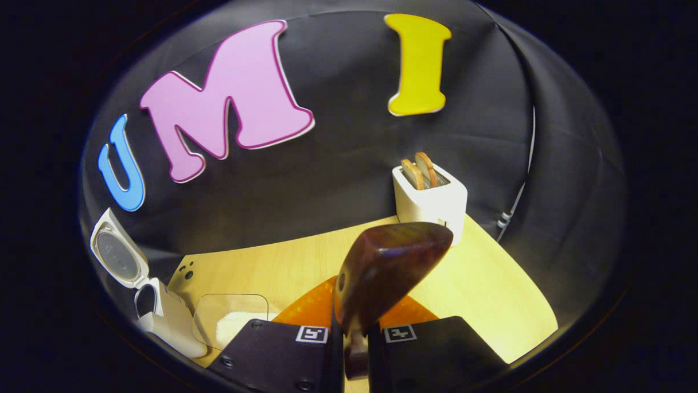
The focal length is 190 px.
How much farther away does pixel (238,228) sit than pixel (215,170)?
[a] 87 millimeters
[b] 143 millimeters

b

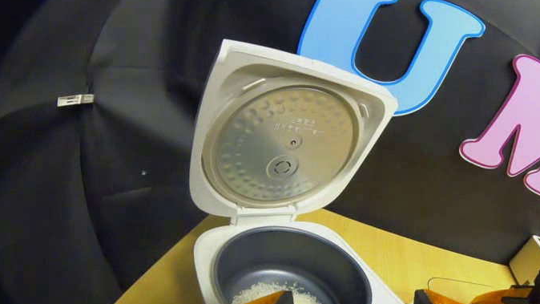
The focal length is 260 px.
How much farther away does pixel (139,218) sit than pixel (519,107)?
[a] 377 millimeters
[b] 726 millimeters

a

